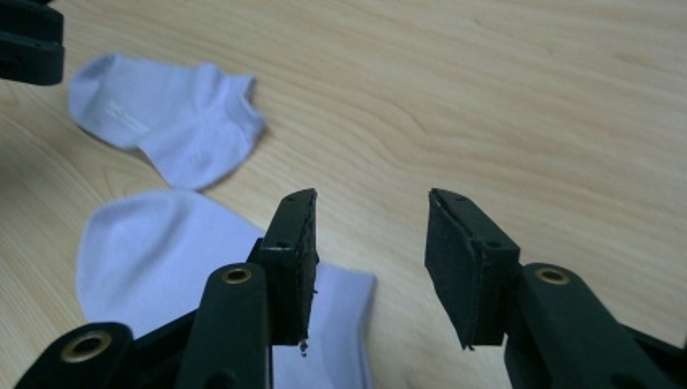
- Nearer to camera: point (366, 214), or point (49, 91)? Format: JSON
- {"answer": "point (366, 214)"}
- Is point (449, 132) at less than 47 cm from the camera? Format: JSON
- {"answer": true}
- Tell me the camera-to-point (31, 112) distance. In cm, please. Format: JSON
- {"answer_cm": 28.1}
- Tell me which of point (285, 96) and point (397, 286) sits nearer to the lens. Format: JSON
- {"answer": "point (397, 286)"}
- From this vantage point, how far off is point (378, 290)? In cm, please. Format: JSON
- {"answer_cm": 16.0}
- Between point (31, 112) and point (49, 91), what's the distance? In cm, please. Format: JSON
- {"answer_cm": 2.4}
